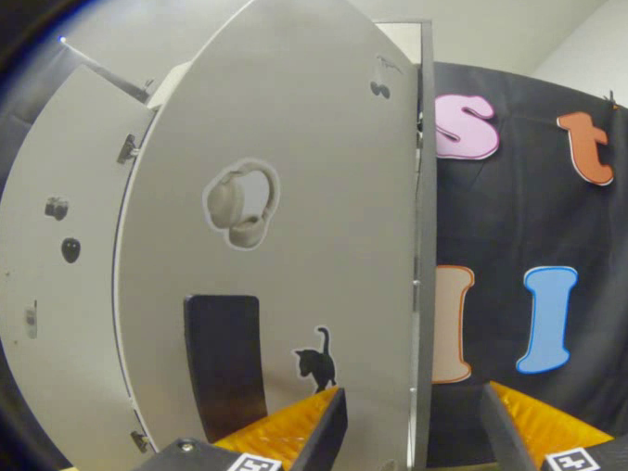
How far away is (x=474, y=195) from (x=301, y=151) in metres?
0.57

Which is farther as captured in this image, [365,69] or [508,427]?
[365,69]

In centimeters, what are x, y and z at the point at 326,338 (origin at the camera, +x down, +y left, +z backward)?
(7.8, -0.6, -19.0)

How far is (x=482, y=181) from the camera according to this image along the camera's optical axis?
61.8 cm

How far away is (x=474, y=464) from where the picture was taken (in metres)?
0.52

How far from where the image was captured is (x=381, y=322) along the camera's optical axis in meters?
0.24

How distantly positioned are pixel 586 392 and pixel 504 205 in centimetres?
67.9

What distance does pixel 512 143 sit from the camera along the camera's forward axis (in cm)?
61.3

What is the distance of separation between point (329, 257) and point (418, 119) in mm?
240

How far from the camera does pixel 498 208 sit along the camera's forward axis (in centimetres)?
60.0

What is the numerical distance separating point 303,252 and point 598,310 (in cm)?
81.8

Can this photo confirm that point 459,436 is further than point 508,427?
Yes

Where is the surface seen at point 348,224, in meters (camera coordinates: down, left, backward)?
(-0.009, -0.025, -0.221)

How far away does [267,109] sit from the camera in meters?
0.17

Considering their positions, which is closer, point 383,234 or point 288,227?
point 288,227

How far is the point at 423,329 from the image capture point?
27.1 cm

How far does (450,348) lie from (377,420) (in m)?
0.47

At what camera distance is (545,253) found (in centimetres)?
55.4

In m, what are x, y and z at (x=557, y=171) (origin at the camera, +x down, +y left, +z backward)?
(-0.216, -0.609, -0.569)

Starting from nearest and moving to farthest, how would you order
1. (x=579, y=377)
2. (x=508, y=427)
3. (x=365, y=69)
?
1. (x=508, y=427)
2. (x=365, y=69)
3. (x=579, y=377)

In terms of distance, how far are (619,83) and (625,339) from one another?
1.29 meters

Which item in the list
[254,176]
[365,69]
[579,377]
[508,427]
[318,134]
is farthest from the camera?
[579,377]

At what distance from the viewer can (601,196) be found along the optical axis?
520 mm
